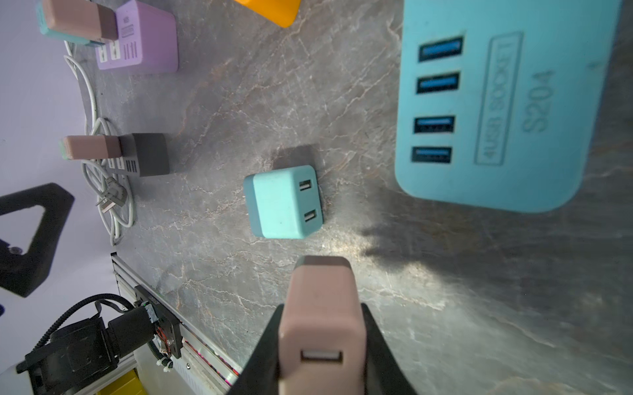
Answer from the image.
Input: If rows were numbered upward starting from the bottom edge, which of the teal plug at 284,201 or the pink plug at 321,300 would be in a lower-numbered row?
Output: the pink plug
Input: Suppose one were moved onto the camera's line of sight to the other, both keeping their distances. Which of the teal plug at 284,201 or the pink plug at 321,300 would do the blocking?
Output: the pink plug
